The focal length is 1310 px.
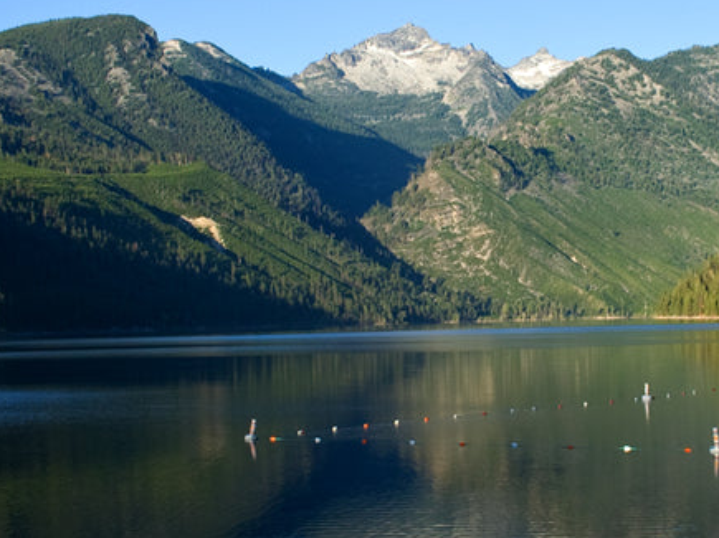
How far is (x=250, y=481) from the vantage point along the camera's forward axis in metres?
74.6

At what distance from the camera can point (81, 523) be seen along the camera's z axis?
62.3 meters

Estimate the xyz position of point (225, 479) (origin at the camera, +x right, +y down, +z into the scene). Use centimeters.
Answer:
(-748, 1189, 7550)

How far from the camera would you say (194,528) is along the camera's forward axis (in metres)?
60.1

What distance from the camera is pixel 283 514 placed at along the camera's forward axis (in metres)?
63.6

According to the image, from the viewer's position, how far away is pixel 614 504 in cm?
6301

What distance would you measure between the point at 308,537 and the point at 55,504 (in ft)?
56.9

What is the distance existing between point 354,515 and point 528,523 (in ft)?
28.2

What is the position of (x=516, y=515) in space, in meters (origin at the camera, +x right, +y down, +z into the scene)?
(7.34, 11.50, 61.05)

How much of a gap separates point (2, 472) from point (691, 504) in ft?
137

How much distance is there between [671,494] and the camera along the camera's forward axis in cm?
6492

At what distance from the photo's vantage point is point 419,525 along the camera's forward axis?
59436mm

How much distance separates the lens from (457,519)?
6069 cm

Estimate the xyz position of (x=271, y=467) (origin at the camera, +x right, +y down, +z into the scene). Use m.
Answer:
(-5.19, 11.96, 80.08)

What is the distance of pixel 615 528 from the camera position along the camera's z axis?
186 ft
